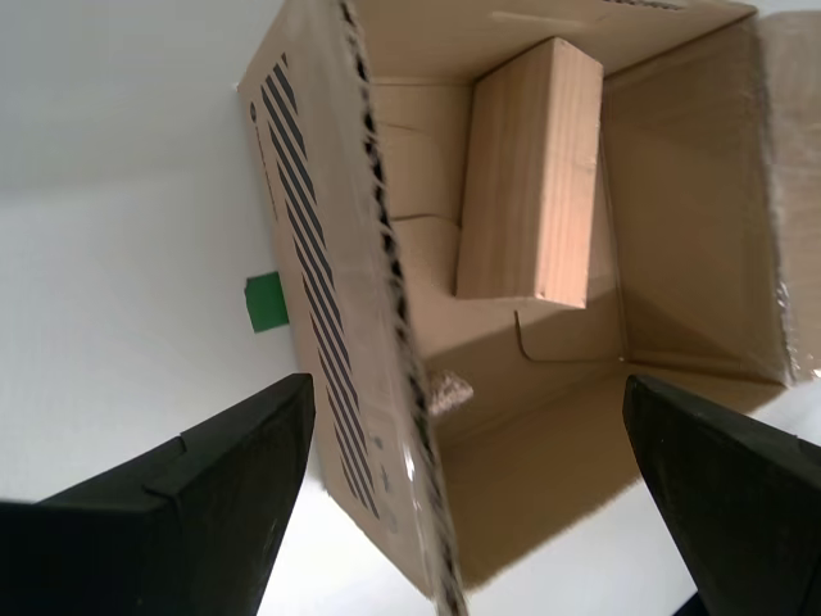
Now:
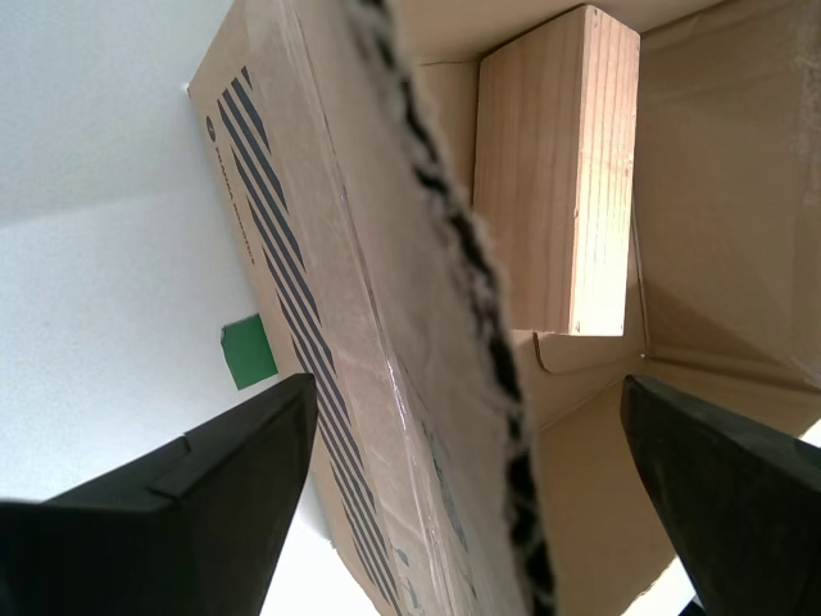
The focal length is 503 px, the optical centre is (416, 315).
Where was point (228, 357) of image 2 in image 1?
[249, 304]
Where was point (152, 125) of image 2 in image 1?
[207, 111]
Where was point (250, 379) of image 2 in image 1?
[266, 325]
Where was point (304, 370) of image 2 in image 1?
[310, 302]
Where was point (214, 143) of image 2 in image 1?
[255, 123]
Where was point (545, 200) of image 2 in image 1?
[520, 190]
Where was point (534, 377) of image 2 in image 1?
[515, 361]
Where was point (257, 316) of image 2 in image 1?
[276, 273]
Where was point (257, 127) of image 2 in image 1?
[289, 97]
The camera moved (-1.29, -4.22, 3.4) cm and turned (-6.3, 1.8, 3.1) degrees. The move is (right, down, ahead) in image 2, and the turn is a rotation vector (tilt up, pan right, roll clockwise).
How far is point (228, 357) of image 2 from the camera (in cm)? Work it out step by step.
Match in image 1: (249, 304)
Lens distortion: small
With the camera's turn undone = (249, 304) rotated by (6.3, -1.8, -3.1) degrees = (228, 258)
Parallax in y = 258 - 357 = -99 px
Pixels from centre = 258 - 315 = -57 px
Depth = (focal length * move down - pixels from centre * move ahead) / parallax = (503 * (-4.22) - (-57) * 3.4) / (-99) = (-2122.66 - (-193.8)) / (-99) = -1928.86 / (-99) = 19.5 cm
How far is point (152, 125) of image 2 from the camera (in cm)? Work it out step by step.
Match in image 1: (207, 111)
Lens distortion: small
With the camera's turn undone = (207, 111) rotated by (6.3, -1.8, -3.1) degrees = (164, 53)
Parallax in y = 53 - 125 = -72 px
Pixels from centre = 53 - 315 = -262 px
Depth = (focal length * move down - pixels from centre * move ahead) / parallax = (503 * (-4.22) - (-262) * 3.4) / (-72) = (-2122.66 - (-890.8)) / (-72) = -1231.86 / (-72) = 17.1 cm
